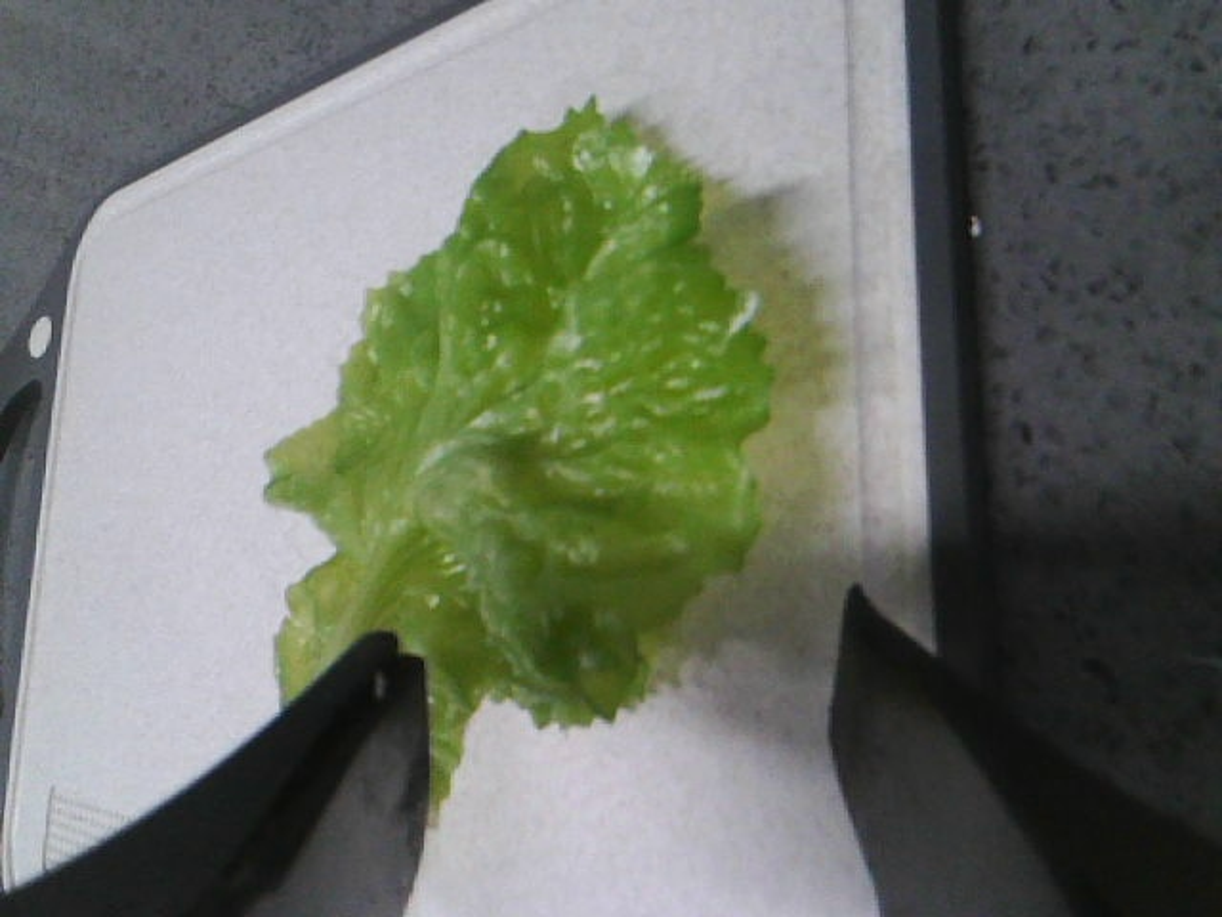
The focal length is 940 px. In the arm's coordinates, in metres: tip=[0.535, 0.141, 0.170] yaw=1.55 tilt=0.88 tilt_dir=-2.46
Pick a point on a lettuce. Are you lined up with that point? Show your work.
Lettuce: at (527, 482)
Spot straight below the gripper: (792, 692)
Offset right in the image ≈ -0.031 m
Offset up in the image ≈ 0.033 m
Image right, in the arm's axes = (cos(yaw), sin(yaw)) = (cos(1.55), sin(1.55)) = (0.021, 1.000)
Image up, in the arm's axes = (-sin(yaw), cos(yaw)) = (-1.000, 0.021)
Move = offset right · image right + offset up · image up = -0.031 · (0.021, 1.000) + 0.033 · (-1.000, 0.021) = (-0.034, -0.030) m
Goal = tip + move = (0.535, 0.141) + (-0.034, -0.030) = (0.501, 0.111) m
Distance to move = √((-0.034)² + (-0.030)²) = 0.045 m
Lined up (within 0.02 m)? 0.045 ≥ 0.02, so no
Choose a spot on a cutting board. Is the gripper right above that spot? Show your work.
Cutting board: at (222, 276)
Spot straight below the gripper: (792, 692)
Offset right in the image ≈ -0.171 m
Offset up in the image ≈ 0.119 m
Image right, in the arm's axes = (cos(yaw), sin(yaw)) = (cos(1.55), sin(1.55)) = (0.021, 1.000)
Image up, in the arm's axes = (-sin(yaw), cos(yaw)) = (-1.000, 0.021)
Move = offset right · image right + offset up · image up = -0.171 · (0.021, 1.000) + 0.119 · (-1.000, 0.021) = (-0.123, -0.169) m
Goal = tip + move = (0.535, 0.141) + (-0.123, -0.169) = (0.412, -0.028) m
Distance to move = √((-0.123)² + (-0.169)²) = 0.209 m
Lined up (within 0.02 m)? 0.209 ≥ 0.02, so no
